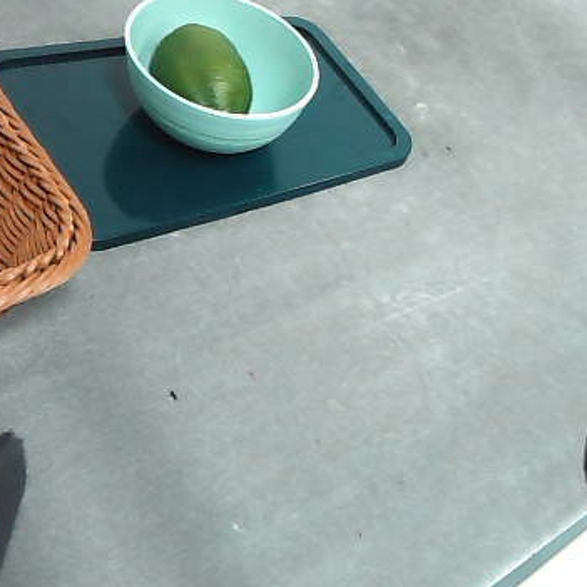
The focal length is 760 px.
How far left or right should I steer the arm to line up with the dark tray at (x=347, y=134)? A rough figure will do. right 3 cm
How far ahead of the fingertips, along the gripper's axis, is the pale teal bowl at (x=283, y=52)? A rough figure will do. 41 cm
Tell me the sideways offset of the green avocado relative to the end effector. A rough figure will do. left 7 cm
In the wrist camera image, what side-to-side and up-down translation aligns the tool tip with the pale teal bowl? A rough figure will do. left 2 cm; up 3 cm
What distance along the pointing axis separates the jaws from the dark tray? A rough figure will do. 43 cm
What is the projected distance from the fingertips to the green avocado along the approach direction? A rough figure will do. 37 cm
